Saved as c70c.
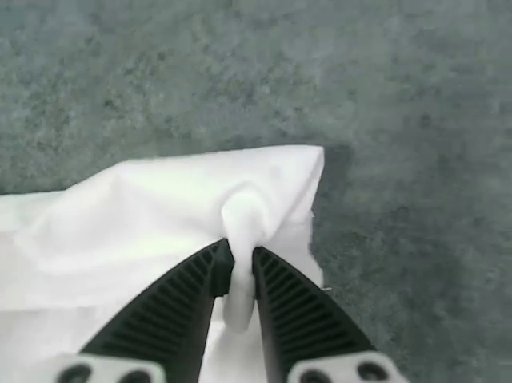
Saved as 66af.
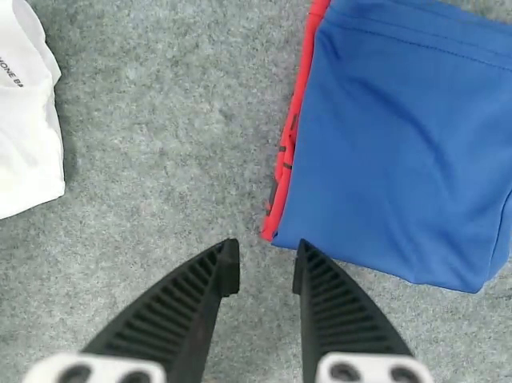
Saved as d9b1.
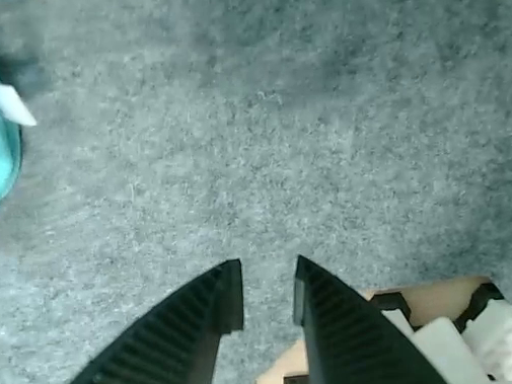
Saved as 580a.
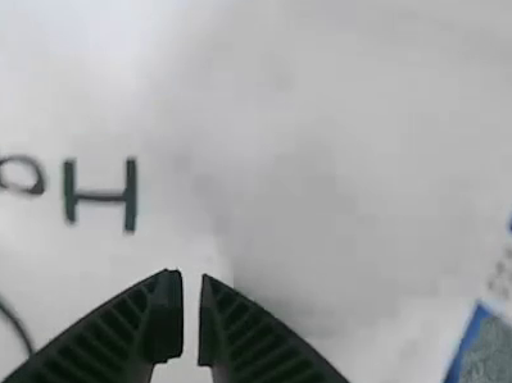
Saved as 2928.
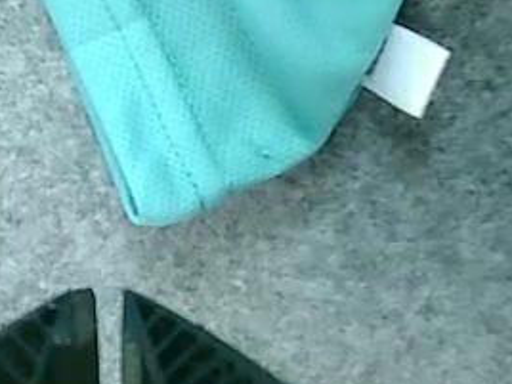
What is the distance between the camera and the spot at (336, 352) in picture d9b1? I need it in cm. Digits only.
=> 9.2
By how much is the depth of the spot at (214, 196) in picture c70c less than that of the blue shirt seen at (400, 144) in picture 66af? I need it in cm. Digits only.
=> 8.2
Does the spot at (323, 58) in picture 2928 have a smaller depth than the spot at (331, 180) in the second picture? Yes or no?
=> Yes.
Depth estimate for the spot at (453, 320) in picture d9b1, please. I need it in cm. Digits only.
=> 23.4
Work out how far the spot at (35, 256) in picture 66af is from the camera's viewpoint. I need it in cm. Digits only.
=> 26.3
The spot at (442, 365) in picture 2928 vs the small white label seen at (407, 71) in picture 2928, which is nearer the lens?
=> small white label seen at (407, 71) in picture 2928
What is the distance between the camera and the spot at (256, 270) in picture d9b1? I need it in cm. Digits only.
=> 20.2
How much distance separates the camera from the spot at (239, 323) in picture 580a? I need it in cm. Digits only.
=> 11.3
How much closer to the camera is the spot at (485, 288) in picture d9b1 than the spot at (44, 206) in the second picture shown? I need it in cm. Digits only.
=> 3.6
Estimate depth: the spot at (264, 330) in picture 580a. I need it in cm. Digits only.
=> 11.1
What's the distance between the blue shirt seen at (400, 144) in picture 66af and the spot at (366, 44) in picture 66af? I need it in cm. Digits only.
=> 6.3
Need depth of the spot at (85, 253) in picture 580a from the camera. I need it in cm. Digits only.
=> 17.6
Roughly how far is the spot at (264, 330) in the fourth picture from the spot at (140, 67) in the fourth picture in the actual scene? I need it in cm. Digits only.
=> 8.4
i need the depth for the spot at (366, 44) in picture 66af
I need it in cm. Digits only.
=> 21.2
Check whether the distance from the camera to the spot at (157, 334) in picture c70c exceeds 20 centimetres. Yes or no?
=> No.
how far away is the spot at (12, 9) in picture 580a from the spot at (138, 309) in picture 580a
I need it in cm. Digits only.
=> 9.3
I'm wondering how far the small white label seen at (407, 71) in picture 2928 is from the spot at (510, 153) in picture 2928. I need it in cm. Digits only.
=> 3.2
